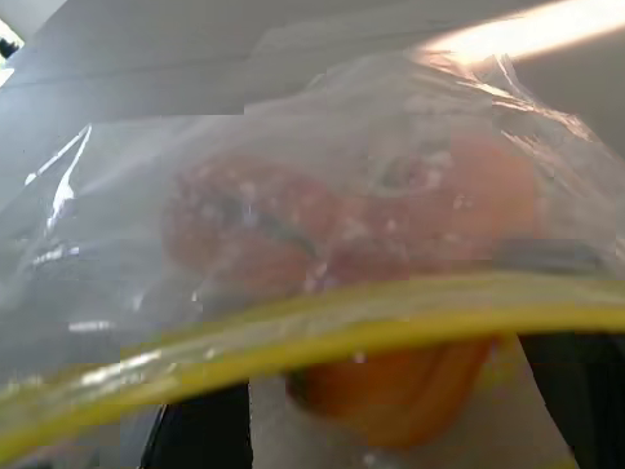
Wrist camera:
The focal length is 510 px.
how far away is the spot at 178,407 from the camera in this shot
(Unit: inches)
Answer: 3
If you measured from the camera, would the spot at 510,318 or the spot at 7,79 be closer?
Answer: spot at 510,318
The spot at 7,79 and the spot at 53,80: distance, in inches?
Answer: 3
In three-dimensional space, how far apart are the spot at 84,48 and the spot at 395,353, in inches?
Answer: 20
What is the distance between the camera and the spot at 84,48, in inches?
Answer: 19
